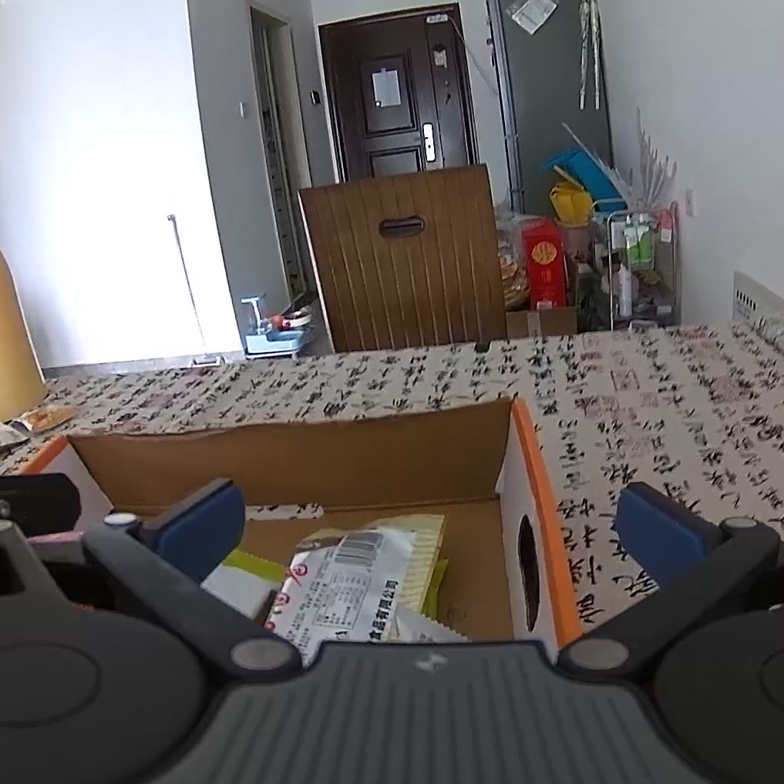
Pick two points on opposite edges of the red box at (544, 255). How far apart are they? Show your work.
True size ≈ 29.1 cm
Edge pixels: (540, 220), (550, 308)
Size in the image = √((550 − 540)² + (308 − 220)²) = 89 px
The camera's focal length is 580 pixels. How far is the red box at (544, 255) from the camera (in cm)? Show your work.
Distance from the camera = focal length × true size / size in the image = 580 × 29.1 / 89 = 189.6 cm
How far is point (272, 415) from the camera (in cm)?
51.1
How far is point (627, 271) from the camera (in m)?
1.872
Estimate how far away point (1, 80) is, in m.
2.328
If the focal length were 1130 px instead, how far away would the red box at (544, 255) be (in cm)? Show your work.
Distance from the camera = focal length × true size / size in the image = 1130 × 29.1 / 89 = 369.5 cm
